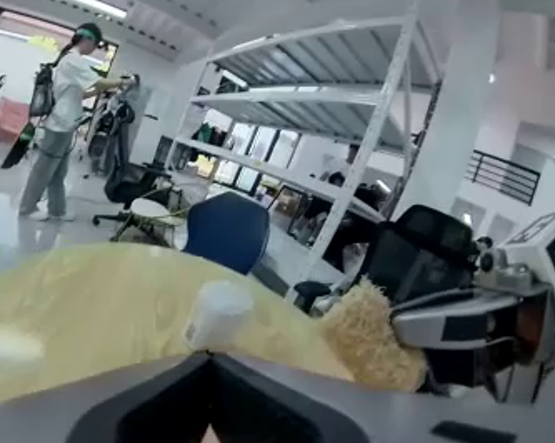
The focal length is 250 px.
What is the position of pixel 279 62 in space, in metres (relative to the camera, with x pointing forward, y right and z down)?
(1.915, 0.069, -1.296)

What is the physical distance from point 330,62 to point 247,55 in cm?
72.6

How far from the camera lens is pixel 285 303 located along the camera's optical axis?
1.835 ft

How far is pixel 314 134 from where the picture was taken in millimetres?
2044

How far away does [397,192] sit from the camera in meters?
1.420

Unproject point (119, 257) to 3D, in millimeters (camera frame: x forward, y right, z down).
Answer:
(380, -275, 64)

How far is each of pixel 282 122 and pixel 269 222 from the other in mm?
1219

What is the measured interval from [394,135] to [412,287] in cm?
77.6

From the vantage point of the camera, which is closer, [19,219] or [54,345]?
[54,345]

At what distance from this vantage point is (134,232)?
208.0 centimetres

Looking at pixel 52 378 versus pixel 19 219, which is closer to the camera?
pixel 52 378

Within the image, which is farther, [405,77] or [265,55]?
[265,55]

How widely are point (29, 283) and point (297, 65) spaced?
7.158 ft

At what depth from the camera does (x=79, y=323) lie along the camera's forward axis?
0.213 m

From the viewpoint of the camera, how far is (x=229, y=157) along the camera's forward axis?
5.498ft

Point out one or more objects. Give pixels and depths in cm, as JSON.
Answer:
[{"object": "sponge", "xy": [370, 338], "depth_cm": 19.1}]

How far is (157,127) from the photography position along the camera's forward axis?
15.545 ft

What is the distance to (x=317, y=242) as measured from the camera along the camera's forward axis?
110.8 cm
